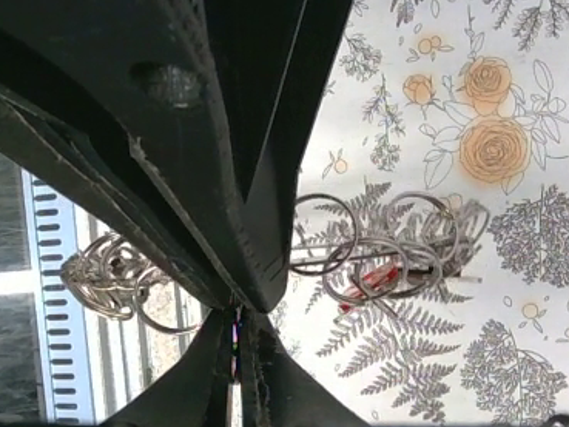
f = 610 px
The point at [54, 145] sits 85 millimetres from the camera.
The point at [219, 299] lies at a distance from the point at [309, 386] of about 44 millimetres.
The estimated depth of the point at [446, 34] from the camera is 373 millimetres.
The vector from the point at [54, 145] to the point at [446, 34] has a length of 330 millimetres.
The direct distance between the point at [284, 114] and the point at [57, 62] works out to 68 millimetres.
